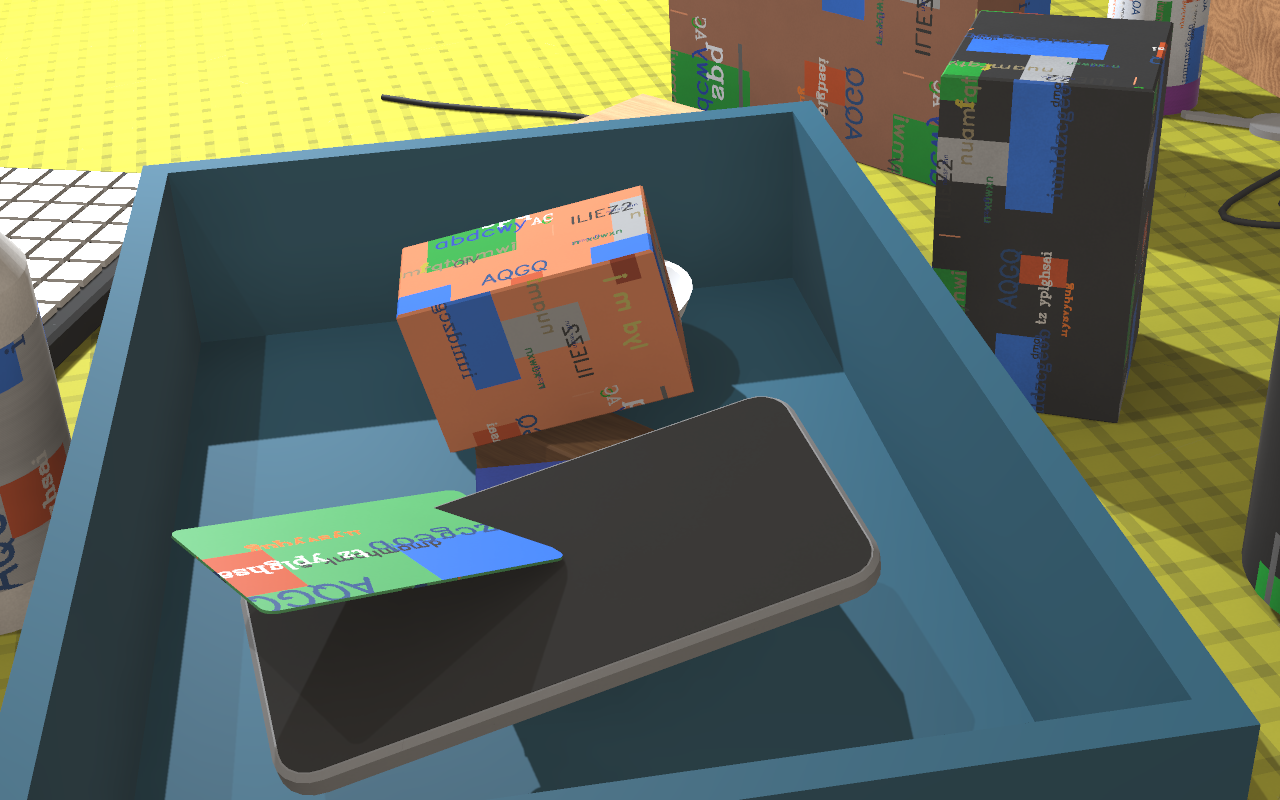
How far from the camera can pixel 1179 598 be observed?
1.665 ft

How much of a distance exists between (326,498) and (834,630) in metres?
0.181

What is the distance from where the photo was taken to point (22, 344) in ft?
1.613

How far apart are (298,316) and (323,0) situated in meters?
0.471

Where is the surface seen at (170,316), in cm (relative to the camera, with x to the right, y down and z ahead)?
(-16.7, -3.0, 60.4)

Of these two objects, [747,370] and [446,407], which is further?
[747,370]

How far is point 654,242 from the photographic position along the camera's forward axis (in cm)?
52.6

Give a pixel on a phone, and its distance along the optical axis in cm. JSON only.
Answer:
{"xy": [579, 623], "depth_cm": 42.7}

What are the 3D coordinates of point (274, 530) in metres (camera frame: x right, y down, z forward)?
(-0.094, 0.034, 0.438)

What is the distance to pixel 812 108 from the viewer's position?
66.7 centimetres

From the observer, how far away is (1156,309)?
668 millimetres

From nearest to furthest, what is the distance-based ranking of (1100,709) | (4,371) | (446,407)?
1. (1100,709)
2. (4,371)
3. (446,407)

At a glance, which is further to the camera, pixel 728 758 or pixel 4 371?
pixel 4 371

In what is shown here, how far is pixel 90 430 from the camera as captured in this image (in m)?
0.473

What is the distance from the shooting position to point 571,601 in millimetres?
433

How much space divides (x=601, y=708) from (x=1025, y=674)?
0.116 m

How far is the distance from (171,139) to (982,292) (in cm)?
47.5

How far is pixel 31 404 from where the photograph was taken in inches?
19.65
